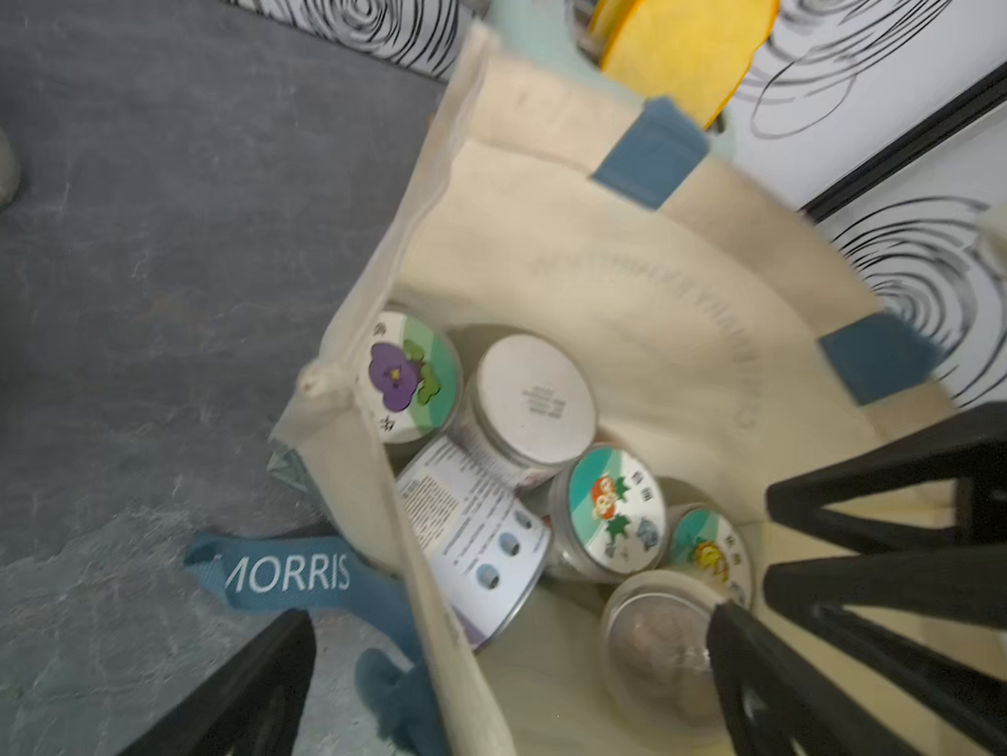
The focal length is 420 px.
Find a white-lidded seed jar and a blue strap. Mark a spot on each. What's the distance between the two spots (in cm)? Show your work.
White-lidded seed jar: at (525, 421), depth ~ 24.7 cm
Blue strap: at (659, 150), depth ~ 17.8 cm
Gap in the image plane ~ 12.5 cm
Depth gap = 24.7 - 17.8 = 6.9 cm
Total distance = sqrt(gap in the image plane**2 + depth gap**2) = sqrt(12.5**2 + 6.9**2) = 14.3 cm
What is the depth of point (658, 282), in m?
0.240
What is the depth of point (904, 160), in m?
0.636
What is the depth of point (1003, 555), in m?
0.105
